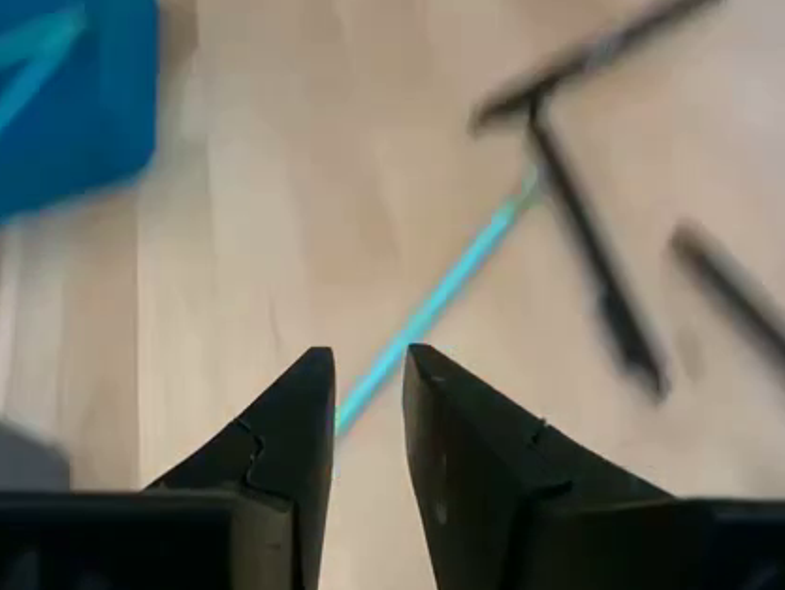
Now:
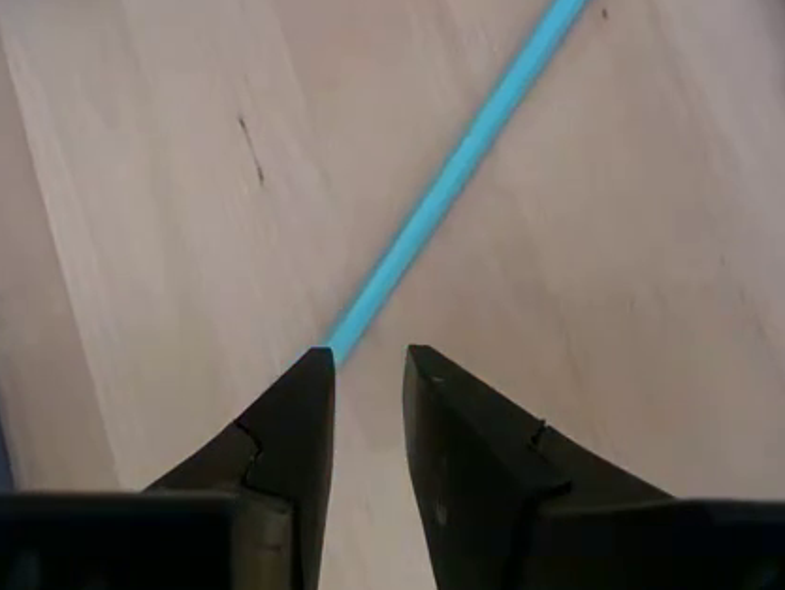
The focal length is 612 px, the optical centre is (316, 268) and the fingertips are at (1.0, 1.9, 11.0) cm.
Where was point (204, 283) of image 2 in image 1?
[228, 411]
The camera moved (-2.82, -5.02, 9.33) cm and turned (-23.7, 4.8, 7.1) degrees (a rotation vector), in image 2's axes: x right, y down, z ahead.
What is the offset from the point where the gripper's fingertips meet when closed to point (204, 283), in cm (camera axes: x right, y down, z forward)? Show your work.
In image 1: (228, 411)
Lens distortion: small
Without the rotation = (228, 411) rotated by (23.7, -4.8, -7.1) degrees = (178, 168)
Parallax in y = 168 - 283 = -115 px
Pixels from centre = 168 - 268 = -100 px
Depth = (focal length * move down - pixels from centre * move ahead) / parallax = (612 * (-5.02) - (-100) * 9.33) / (-115) = (-3072.24 - (-933)) / (-115) = -2139.24 / (-115) = 18.6 cm
Right of the camera = (x - centre x) * depth / focal length = (204 - 316) * 18.6 / 612 = -3.4 cm
Down from the camera = (y - centre y) * depth / focal length = (283 - 268) * 18.6 / 612 = 0.5 cm
Offset = (right, down, depth) - fingertips = (-3.4, 0.5, 18.6) - (1.0, 1.9, 11.0) = (-4.4, -1.4, 7.6) cm
If I closed now, would that point be between the fingertips? no
